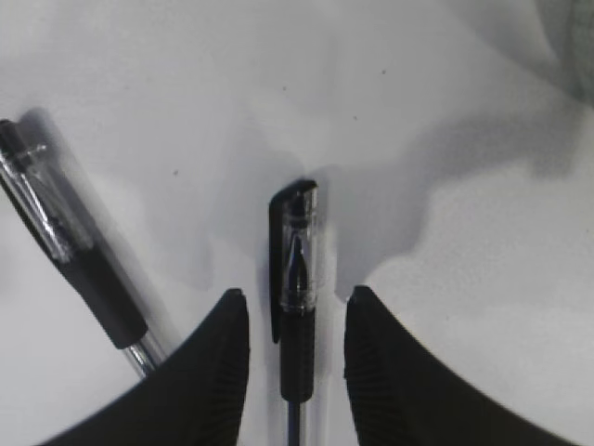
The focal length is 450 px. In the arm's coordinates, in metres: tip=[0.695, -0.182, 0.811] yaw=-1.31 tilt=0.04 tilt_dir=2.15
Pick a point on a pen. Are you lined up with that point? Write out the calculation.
Pen: at (67, 241)
Where the gripper would land: (294, 289)
Gap right in the picture ≈ -0.061 m
Gap up in the picture ≈ 0.013 m
Picture right, in the arm's axes = (cos(yaw), sin(yaw)) = (cos(-1.31), sin(-1.31)) = (0.258, -0.966)
Picture up, in the arm's axes = (-sin(yaw), cos(yaw)) = (0.966, 0.258)
Move = gap right × picture right + gap up × picture up = -0.061 × (0.258, -0.966) + 0.013 × (0.966, 0.258) = (-0.003, 0.062) m
Target = tip + move = (0.695, -0.182) + (-0.003, 0.062) = (0.692, -0.120) m
Distance to move = √((-0.003)² + 0.062²) = 0.062 m
Lined up (within 0.02 m)? 0.062 ≥ 0.02, so no
